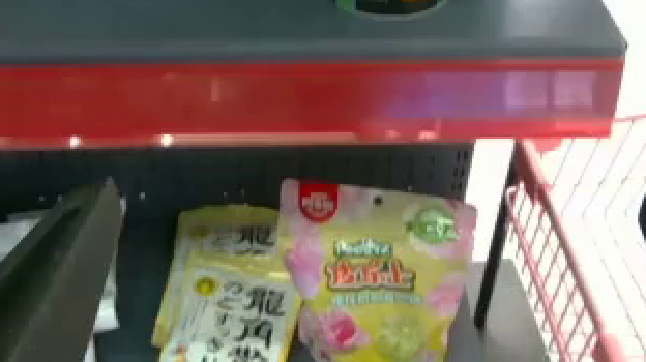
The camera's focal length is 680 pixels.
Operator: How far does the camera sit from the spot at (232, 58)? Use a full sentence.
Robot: The spot at (232, 58) lies at roughly 13.3 inches from the camera.
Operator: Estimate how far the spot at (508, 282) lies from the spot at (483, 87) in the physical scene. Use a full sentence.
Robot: The spot at (483, 87) and the spot at (508, 282) sit about 41.3 inches from each other.
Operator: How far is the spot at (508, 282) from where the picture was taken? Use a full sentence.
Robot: Seen from the camera, the spot at (508, 282) lies at a depth of 52.2 inches.
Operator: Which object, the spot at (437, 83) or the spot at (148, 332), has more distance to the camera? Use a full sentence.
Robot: Of the spot at (437, 83) and the spot at (148, 332), the camera is farther from the spot at (148, 332).
